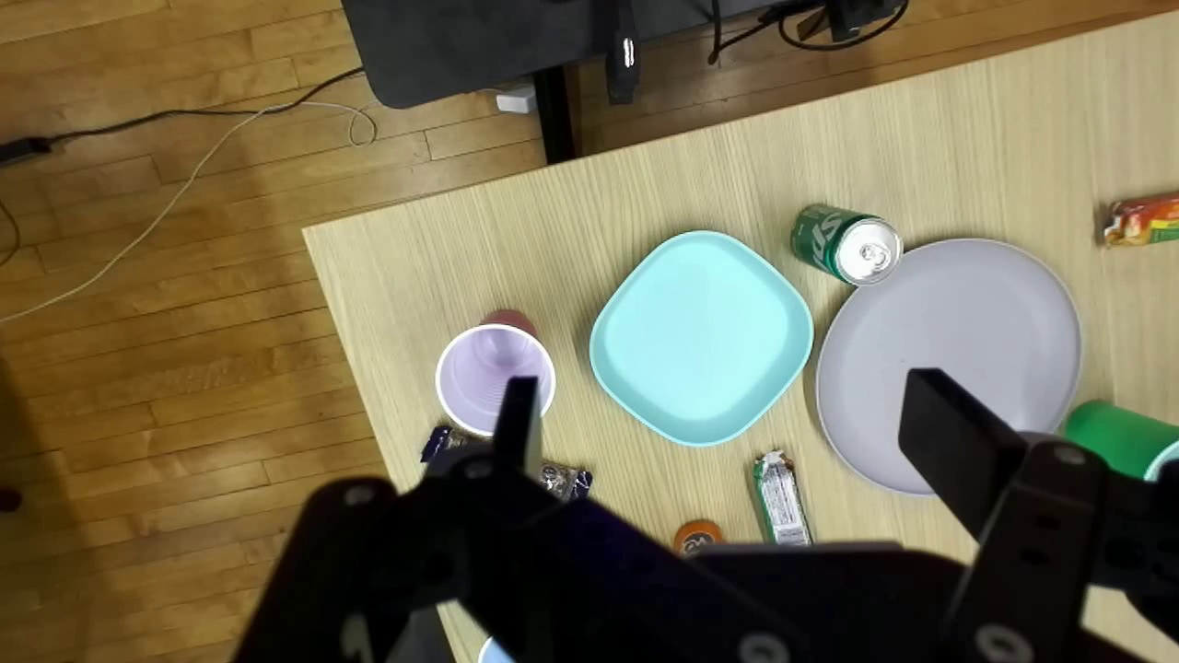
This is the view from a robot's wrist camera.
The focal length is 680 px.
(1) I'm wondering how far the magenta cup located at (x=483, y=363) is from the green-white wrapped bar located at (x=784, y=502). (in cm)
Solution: 32.9 cm
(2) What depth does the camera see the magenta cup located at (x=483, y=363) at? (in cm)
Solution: 63.8 cm
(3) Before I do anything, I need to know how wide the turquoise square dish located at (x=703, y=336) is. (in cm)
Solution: 18.7 cm
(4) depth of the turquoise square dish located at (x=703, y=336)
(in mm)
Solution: 651 mm
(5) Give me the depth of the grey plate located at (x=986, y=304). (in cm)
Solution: 65.1 cm
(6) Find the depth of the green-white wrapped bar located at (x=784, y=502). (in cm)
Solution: 67.4 cm
